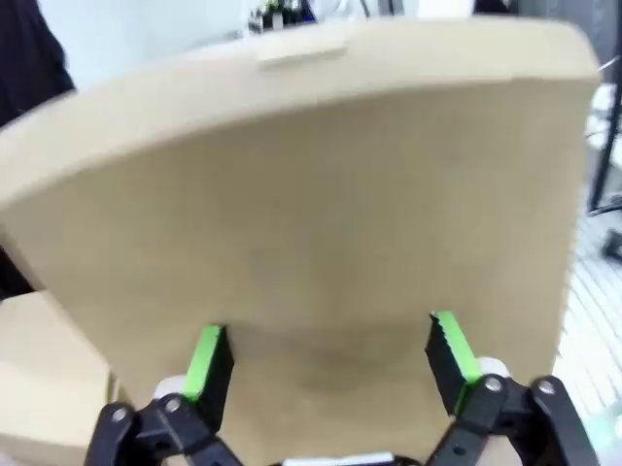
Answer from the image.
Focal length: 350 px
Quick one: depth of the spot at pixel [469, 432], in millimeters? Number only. 70
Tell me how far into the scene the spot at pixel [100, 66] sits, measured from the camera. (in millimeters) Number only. 2343
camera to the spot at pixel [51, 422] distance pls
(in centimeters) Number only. 19.2
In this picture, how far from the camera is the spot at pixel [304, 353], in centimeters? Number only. 13.9
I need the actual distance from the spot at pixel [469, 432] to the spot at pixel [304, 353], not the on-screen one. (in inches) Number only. 3.2
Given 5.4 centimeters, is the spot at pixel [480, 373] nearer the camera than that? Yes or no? No
